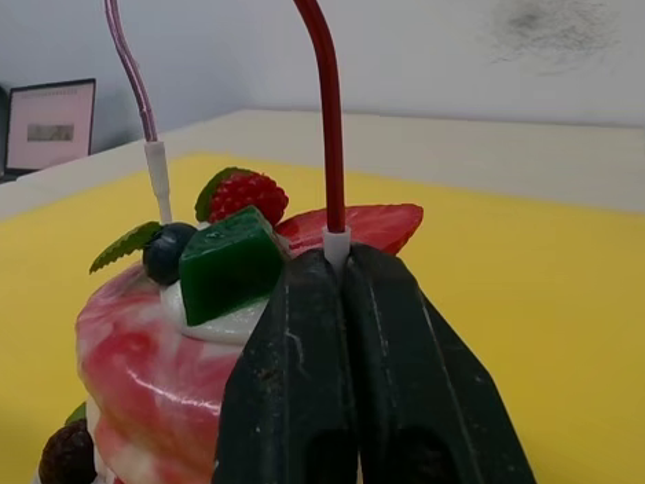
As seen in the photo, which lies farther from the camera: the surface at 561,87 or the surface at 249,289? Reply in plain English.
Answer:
Comparing the surface at 561,87 with the surface at 249,289, the object at greater depth is the surface at 561,87.
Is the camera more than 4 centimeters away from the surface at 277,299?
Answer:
yep
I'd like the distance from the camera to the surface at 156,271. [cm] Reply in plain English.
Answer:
From the lens, the surface at 156,271 is about 12.6 centimeters away.
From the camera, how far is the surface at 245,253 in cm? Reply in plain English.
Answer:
The photo places the surface at 245,253 at a depth of 11.4 centimeters.
